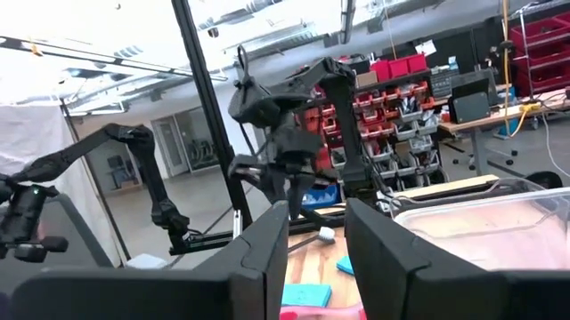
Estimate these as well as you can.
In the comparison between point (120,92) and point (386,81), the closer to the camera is point (386,81).
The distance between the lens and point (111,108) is 15.9 ft.
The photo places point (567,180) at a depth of 7.7 ft.
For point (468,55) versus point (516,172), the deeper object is point (468,55).
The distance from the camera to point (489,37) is 12.0 ft.
